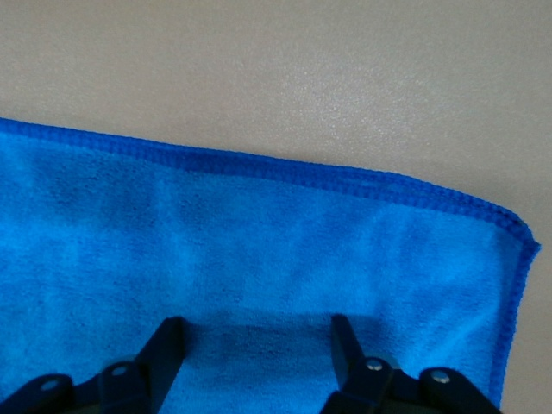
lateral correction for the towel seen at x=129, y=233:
left
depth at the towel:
0.14 meters
